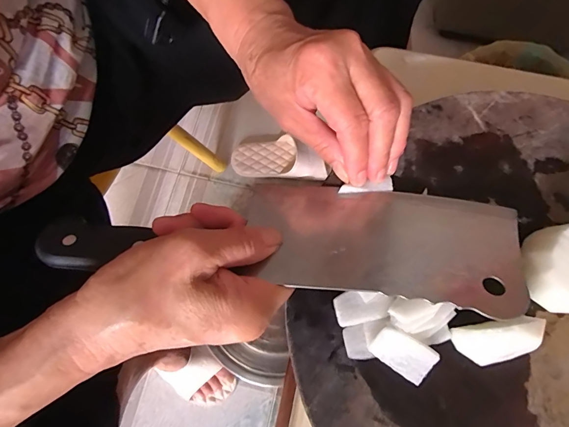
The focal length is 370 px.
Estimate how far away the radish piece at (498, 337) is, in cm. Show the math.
Edges: (451, 340), (545, 322)
Real size ≈ 5.4 cm
Size in the image = sqrt((545 - 451)^2 + (340 - 322)^2) = 96 px
Distance = focal length * real size / size in the image = 370 * 5.4 / 96 = 20.8 cm
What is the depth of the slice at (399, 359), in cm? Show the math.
Edges: (377, 333), (429, 371)
Real size ≈ 3.8 cm
Size in the image = sqrt((429 - 377)^2 + (371 - 333)^2) = 64 px
Distance = focal length * real size / size in the image = 370 * 3.8 / 64 = 22.0 cm
